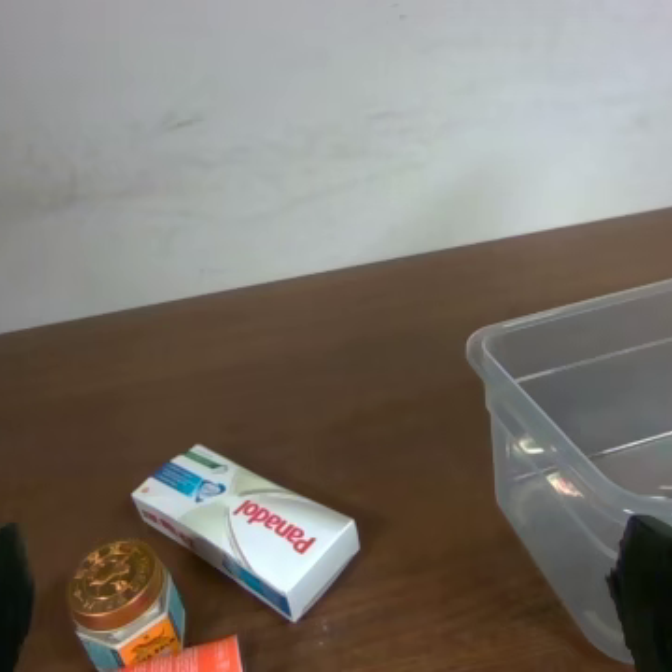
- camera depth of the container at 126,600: 24.0 centimetres
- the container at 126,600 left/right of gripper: left
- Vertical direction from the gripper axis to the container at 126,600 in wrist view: down
